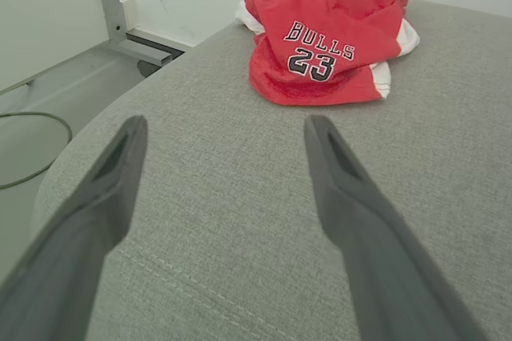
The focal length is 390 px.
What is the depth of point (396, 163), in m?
0.262
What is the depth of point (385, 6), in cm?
38.4
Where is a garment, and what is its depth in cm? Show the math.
Position in the image: (329, 26)
Edge pixels: (255, 38), (418, 35)
Size in pixels = sqrt((418 - 255)^2 + (38 - 35)^2) = 163 px
Actual size ≈ 15.7 cm
Distance from the camera = focal length * actual size / size in pixels = 390 * 15.7 / 163 = 37.6 cm
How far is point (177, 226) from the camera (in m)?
0.254
